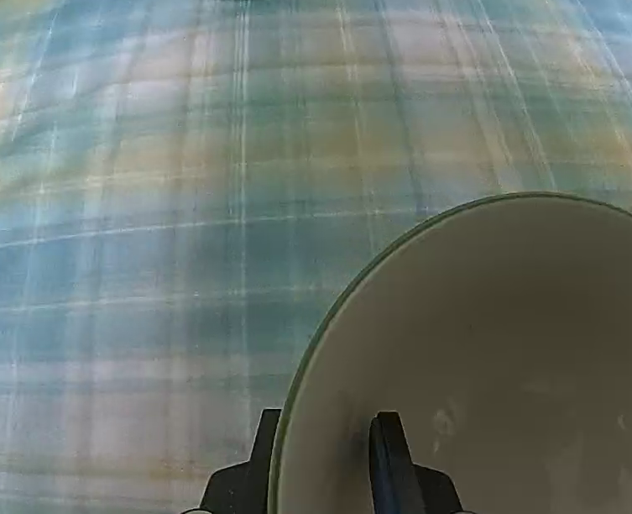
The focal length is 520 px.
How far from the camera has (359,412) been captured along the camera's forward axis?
10.5cm

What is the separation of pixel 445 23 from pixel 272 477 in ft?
0.81

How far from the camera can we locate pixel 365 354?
103 millimetres

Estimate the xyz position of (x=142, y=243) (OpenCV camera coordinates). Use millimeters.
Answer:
(-67, -6, 191)

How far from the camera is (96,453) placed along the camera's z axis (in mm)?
155

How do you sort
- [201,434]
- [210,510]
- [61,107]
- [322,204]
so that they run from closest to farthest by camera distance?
[210,510], [201,434], [322,204], [61,107]

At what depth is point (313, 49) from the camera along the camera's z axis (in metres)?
0.24

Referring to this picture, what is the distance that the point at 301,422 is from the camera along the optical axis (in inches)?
3.36

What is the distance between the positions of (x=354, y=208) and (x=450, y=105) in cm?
7.3

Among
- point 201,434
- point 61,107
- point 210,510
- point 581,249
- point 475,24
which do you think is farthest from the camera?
point 475,24

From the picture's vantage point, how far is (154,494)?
0.15m

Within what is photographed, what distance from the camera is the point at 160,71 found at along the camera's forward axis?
0.768ft

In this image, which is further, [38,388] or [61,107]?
[61,107]

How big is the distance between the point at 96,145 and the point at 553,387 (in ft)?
0.67

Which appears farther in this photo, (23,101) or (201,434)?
(23,101)

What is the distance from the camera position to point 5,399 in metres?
0.16

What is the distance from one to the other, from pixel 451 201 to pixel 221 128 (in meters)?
0.10

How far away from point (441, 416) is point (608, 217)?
0.210ft

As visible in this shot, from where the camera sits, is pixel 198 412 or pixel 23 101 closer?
pixel 198 412

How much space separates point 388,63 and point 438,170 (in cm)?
6.6

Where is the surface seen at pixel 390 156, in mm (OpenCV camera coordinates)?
(31, -41, 209)

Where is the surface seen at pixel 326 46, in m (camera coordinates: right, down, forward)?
(0.005, -0.104, 0.239)

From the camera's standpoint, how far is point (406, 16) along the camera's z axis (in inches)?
9.92
